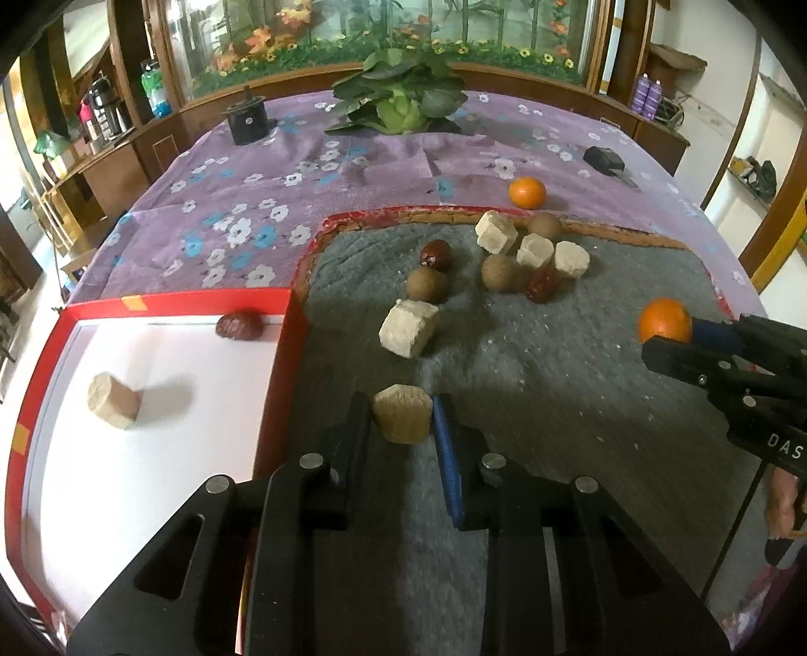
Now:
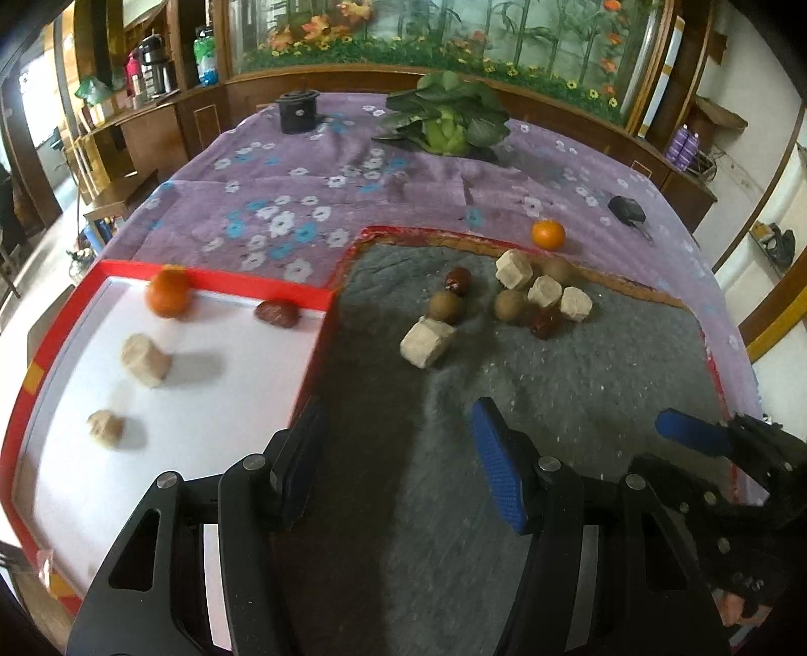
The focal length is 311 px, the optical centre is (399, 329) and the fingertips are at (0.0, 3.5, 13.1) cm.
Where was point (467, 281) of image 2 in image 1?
[446, 254]
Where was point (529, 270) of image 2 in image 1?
[513, 230]
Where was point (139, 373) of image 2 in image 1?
[108, 415]
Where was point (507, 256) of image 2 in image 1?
[485, 219]
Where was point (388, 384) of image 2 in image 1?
[371, 384]
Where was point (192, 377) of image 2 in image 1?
[161, 410]
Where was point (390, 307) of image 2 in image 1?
[363, 297]
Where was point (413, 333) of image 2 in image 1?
[391, 319]
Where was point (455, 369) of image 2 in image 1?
[448, 354]
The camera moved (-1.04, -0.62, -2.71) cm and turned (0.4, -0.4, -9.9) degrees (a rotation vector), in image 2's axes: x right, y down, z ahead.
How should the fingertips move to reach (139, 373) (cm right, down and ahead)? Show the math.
Same point in image 1: (108, 415)
Lens distortion: too large to triangulate
Depth by eye ≈ 13.8 cm
Right of the camera ≈ -15.7 cm
Down from the camera ≈ 2.6 cm
Offset = (right, down, depth) - fingertips = (-15.7, 2.6, 13.8) - (0.0, 3.5, 13.1) = (-15.7, -0.9, 0.7) cm
Is that point where the fingertips would close? no
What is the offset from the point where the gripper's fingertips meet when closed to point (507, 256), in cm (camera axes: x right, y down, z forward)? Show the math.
Same point in image 1: (485, 219)
Lens distortion: too large to triangulate
Depth by eye ≈ 21.7 cm
Right of the camera ≈ 8.0 cm
Down from the camera ≈ -5.4 cm
Offset = (right, down, depth) - fingertips = (8.0, -5.4, 21.7) - (0.0, 3.5, 13.1) = (8.0, -8.9, 8.6) cm
Is that point where the fingertips would close? no
